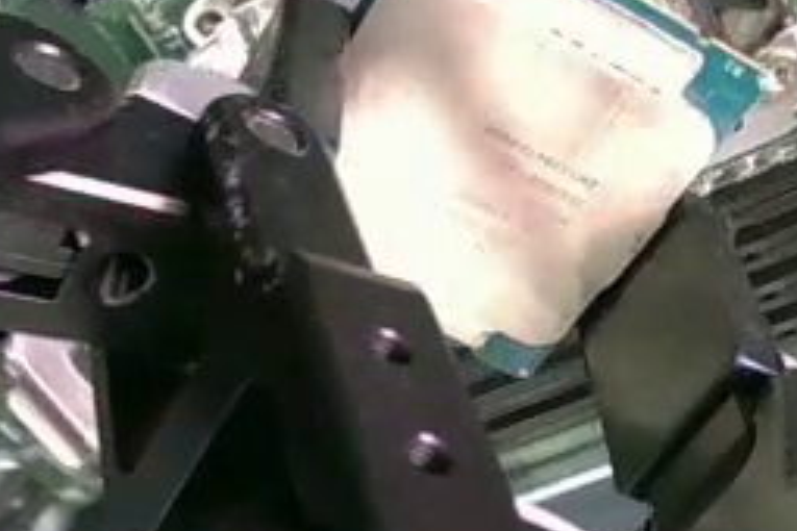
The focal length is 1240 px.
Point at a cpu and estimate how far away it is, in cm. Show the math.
Position in the image: (532, 120)
Opposite edges: (345, 49), (654, 233)
Span in pixels = √((654 - 345)² + (233 - 49)²) = 360 px
Actual span ≈ 4.3 cm
Distance from the camera = focal length · actual span / span in pixels = 1240 · 4.3 / 360 = 14.8 cm
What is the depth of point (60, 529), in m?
0.305
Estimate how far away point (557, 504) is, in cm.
26.0
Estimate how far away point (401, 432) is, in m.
0.081
